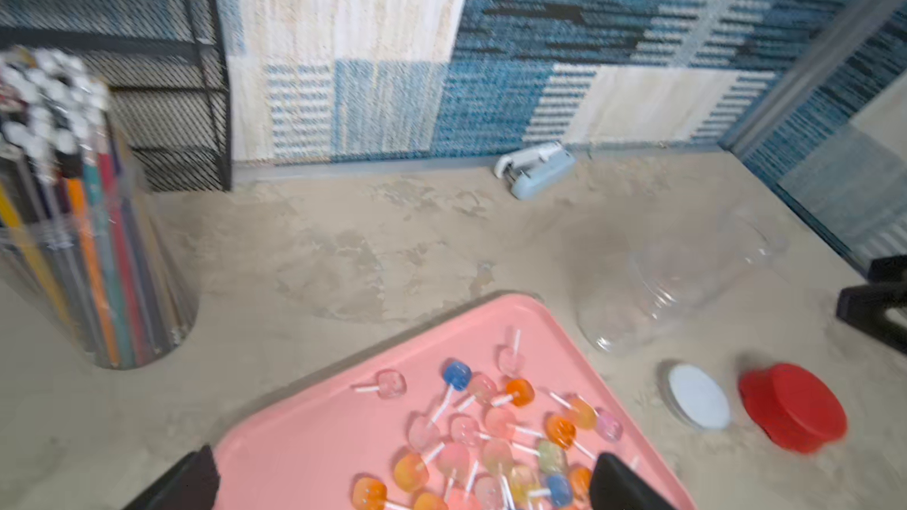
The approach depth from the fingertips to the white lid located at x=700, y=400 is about 18.6 cm.
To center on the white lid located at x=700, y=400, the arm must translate right.
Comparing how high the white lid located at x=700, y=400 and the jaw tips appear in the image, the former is higher.
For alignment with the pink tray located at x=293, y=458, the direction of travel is left.
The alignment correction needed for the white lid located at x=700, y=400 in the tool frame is 26.1 cm right and 17.2 cm down.
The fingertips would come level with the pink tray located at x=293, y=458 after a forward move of 11.7 cm.
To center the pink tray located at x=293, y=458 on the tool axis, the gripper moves 7.6 cm left and 15.0 cm down.
